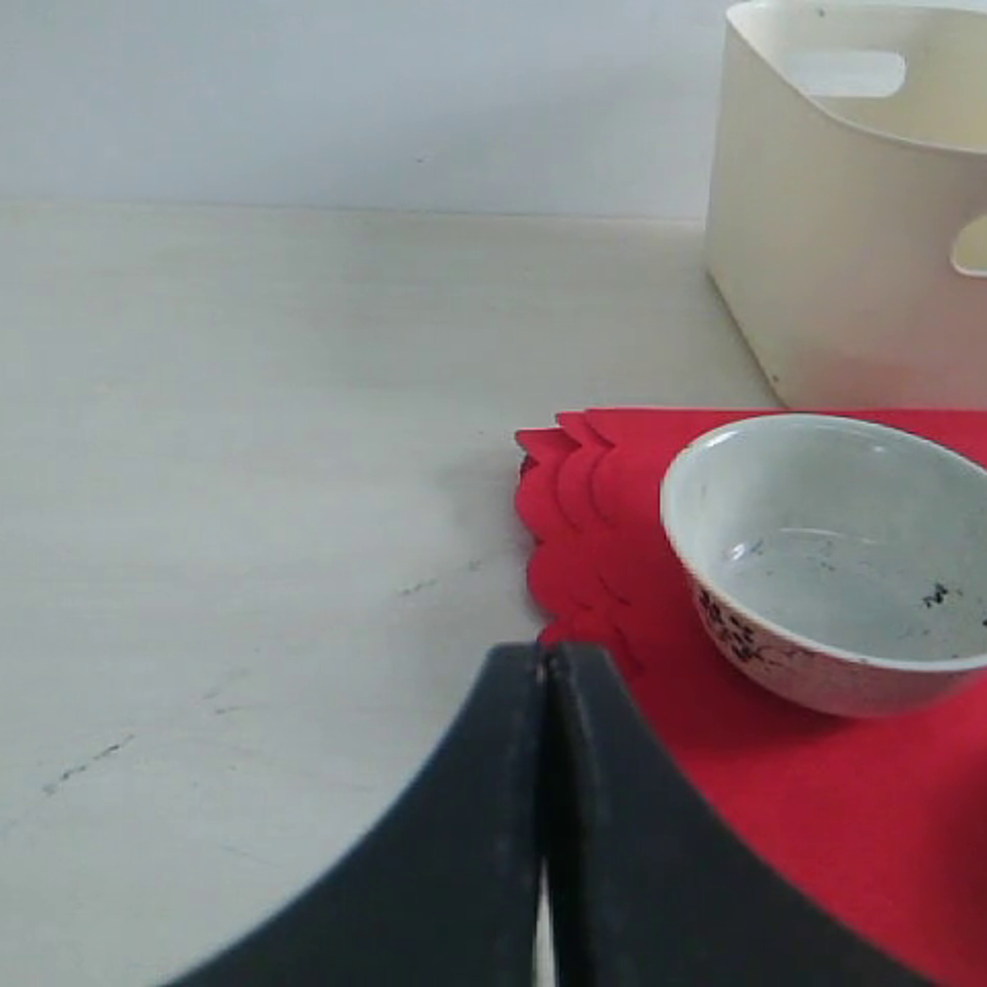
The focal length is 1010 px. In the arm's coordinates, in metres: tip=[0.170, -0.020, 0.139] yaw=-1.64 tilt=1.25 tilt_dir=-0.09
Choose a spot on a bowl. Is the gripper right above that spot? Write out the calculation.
Bowl: at (858, 556)
Going straight down, the gripper lands: below the picture
Gap right in the picture ≈ 0.121 m
Gap up in the picture ≈ 0.192 m
Picture right, in the arm's axes = (cos(yaw), sin(yaw)) = (cos(-1.64), sin(-1.64)) = (-0.069, -0.998)
Picture up, in the arm's axes = (-sin(yaw), cos(yaw)) = (0.998, -0.069)
Move = gap right × picture right + gap up × picture up = 0.121 × (-0.069, -0.998) + 0.192 × (0.998, -0.069) = (0.183, -0.134) m
Target = tip + move = (0.170, -0.020) + (0.183, -0.134) = (0.353, -0.154) m
Length of the move = √(0.183² + (-0.134)²) = 0.227 m
Lined up (within 0.02 m)? 0.227 ≥ 0.02, so no
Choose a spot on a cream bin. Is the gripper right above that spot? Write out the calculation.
Cream bin: at (940, 288)
Going straight down, the gripper lands: below the picture
Gap right in the picture ≈ 0.164 m
Gap up in the picture ≈ 0.287 m
Picture right, in the arm's axes = (cos(yaw), sin(yaw)) = (cos(-1.64), sin(-1.64)) = (-0.069, -0.998)
Picture up, in the arm's axes = (-sin(yaw), cos(yaw)) = (0.998, -0.069)
Move = gap right × picture right + gap up × picture up = 0.164 × (-0.069, -0.998) + 0.287 × (0.998, -0.069) = (0.275, -0.183) m
Target = tip + move = (0.170, -0.020) + (0.275, -0.183) = (0.445, -0.203) m
Length of the move = √(0.275² + (-0.183)²) = 0.330 m
Lined up (within 0.02 m)? 0.330 ≥ 0.02, so no
